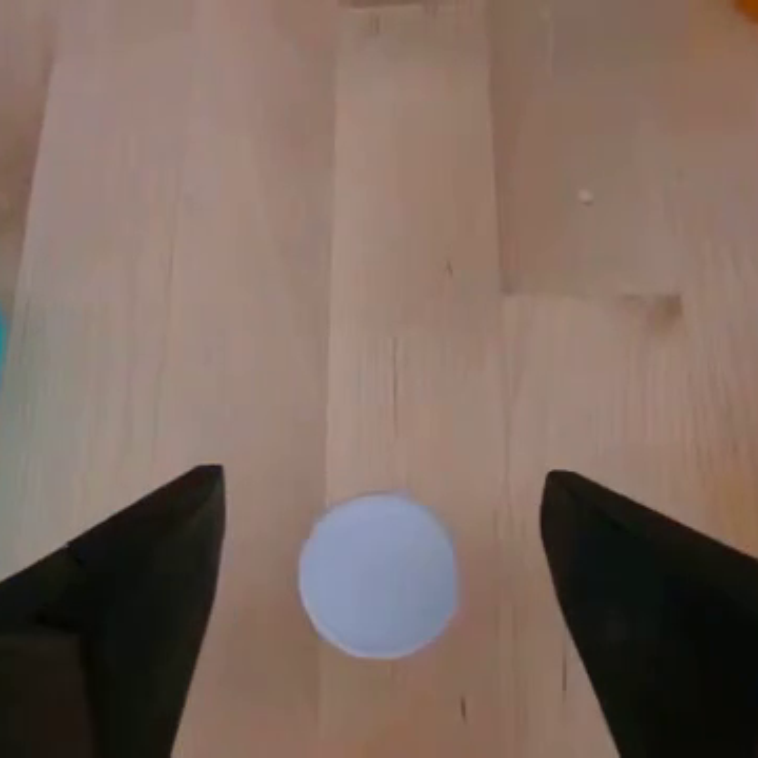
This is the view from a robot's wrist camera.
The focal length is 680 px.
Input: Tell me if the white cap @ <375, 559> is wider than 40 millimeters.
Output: no
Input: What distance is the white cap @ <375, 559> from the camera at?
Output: 113 millimeters
